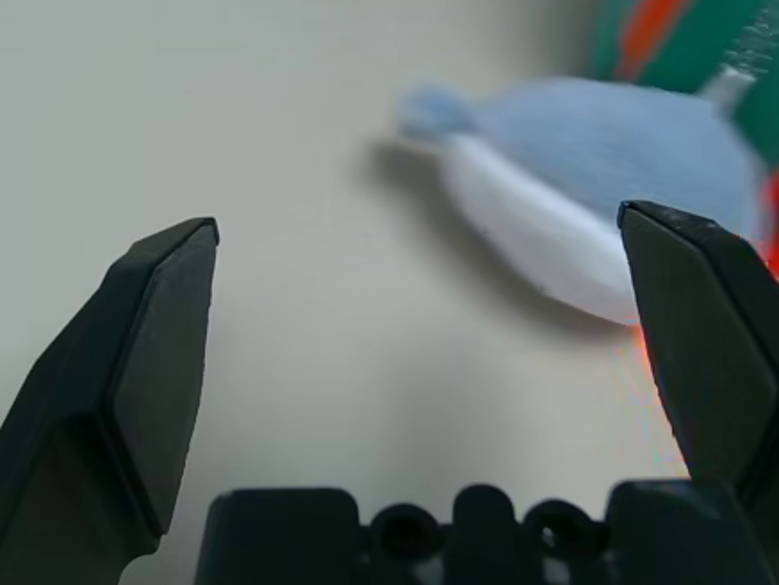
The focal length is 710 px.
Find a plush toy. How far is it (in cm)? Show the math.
Location: (541, 161)
Edges: (584, 81), (584, 309)
Apparent size = 309 - 81 = 228 px
Physical size ≈ 6.4 cm
Depth = focal length · physical size / apparent size = 710 · 6.4 / 228 = 19.9 cm
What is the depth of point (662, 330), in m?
0.11
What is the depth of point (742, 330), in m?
0.08
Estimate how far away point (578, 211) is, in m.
0.18
